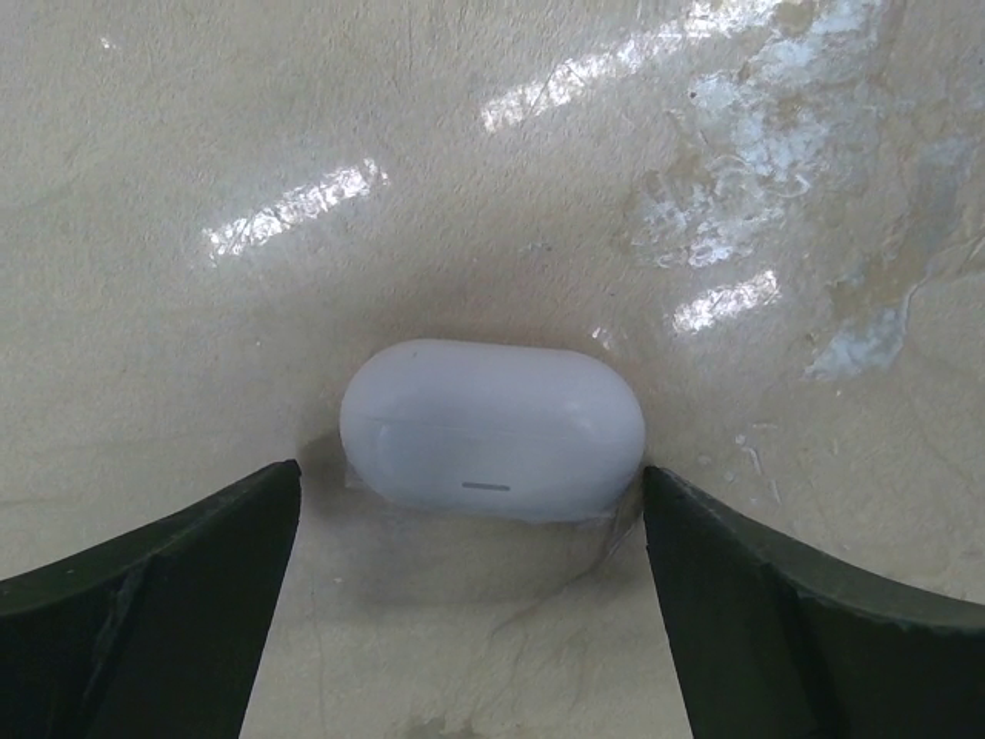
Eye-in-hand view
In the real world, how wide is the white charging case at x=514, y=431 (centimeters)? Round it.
My estimate is 4 cm.
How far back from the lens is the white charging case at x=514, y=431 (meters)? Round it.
Maybe 0.13 m.
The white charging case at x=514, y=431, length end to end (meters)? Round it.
Approximately 0.07 m.
